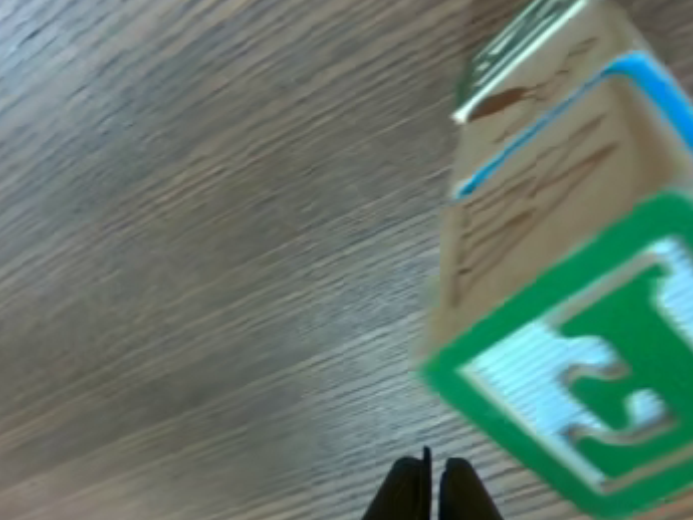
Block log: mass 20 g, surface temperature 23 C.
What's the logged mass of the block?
20 g
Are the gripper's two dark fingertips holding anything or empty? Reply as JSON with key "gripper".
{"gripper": "empty"}
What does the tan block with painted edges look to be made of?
wood
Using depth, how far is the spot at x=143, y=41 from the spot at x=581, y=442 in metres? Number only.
0.125
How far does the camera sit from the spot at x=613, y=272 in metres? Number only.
0.051
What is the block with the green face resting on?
a wood-grain surface
